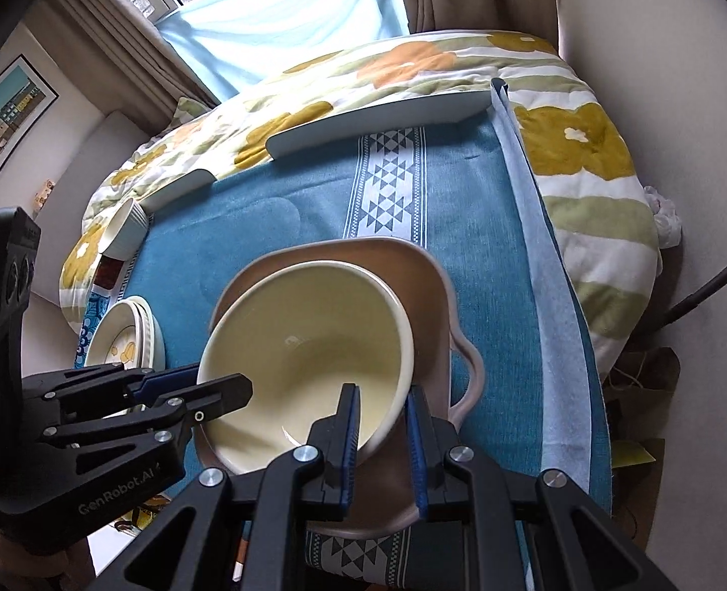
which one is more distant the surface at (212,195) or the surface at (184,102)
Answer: The surface at (184,102)
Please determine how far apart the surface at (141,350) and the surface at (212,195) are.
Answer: 9.3 inches
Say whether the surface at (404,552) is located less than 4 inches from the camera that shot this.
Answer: No
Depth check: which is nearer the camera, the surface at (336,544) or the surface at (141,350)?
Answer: The surface at (336,544)
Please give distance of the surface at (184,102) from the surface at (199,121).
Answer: 14.4 inches
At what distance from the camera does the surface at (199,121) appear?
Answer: 43.4 inches
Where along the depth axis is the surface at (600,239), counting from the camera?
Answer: 13.3 inches
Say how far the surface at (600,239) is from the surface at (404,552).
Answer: 17.4 inches
